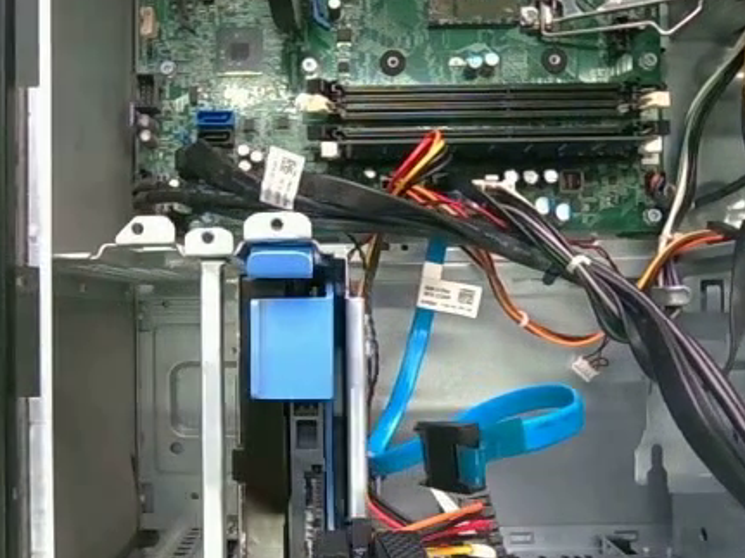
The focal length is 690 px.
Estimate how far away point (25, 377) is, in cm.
16.6
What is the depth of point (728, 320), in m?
0.25
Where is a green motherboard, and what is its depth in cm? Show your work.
Position in the image: (398, 37)
Opposite edges: (137, 56), (661, 56)
Apparent size = 661 - 137 = 524 px
True size ~ 24.3 cm
Distance from the camera = focal length * true size / apparent size = 690 * 24.3 / 524 = 32.0 cm
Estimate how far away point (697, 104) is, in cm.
31.0
